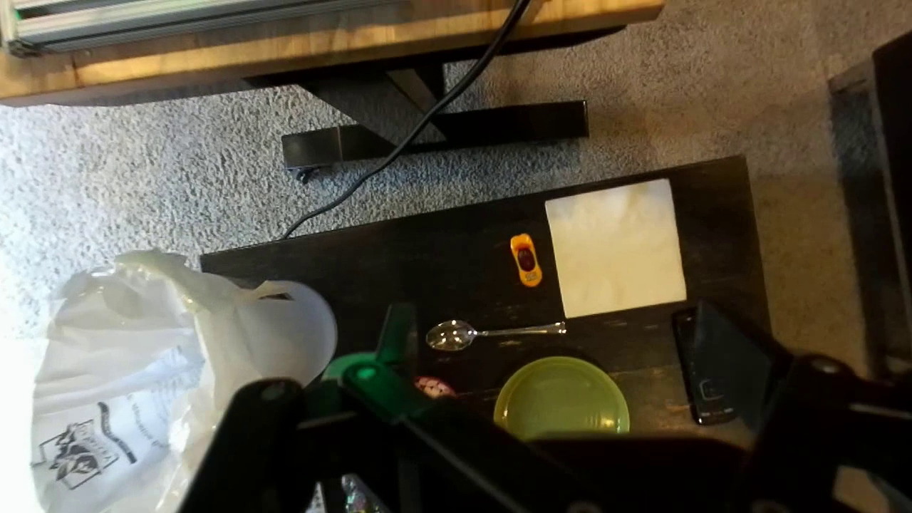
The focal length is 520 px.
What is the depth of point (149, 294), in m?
0.467
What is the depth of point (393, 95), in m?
0.664
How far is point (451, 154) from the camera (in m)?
1.178
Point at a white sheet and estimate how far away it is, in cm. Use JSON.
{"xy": [618, 247], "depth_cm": 71.6}
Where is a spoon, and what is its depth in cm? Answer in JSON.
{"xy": [452, 334], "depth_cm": 75.5}
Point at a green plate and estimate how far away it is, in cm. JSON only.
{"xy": [563, 395], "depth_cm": 73.8}
